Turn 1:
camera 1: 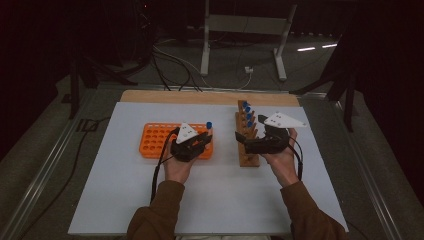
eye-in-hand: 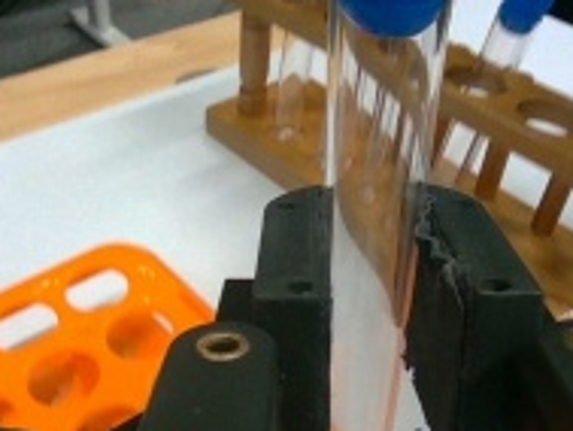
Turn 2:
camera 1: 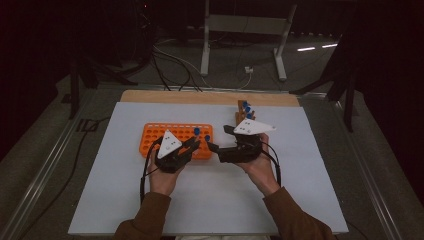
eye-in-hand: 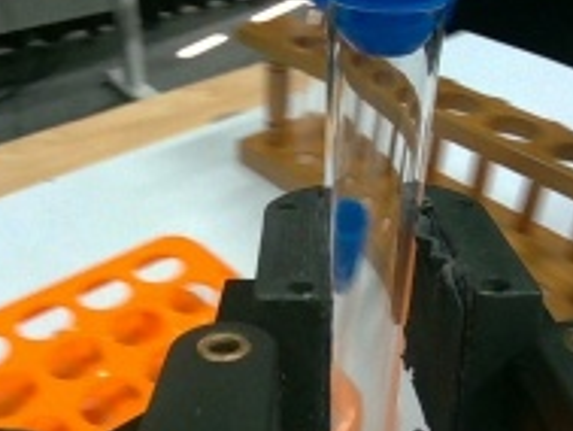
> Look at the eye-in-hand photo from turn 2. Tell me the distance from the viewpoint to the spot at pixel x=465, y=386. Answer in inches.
roughly 2.9 in
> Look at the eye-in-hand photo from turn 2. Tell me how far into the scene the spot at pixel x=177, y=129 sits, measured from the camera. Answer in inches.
roughly 19.0 in
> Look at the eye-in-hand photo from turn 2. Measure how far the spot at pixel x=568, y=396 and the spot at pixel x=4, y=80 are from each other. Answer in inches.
roughly 84.2 in
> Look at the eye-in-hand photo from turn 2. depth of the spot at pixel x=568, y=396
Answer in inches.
roughly 2.4 in
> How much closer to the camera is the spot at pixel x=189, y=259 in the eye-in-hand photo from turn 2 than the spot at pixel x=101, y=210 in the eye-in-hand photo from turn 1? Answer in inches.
1.6 in
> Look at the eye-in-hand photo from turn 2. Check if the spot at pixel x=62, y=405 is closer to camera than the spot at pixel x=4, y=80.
yes
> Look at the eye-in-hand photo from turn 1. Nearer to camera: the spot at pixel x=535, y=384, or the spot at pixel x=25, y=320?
the spot at pixel x=535, y=384
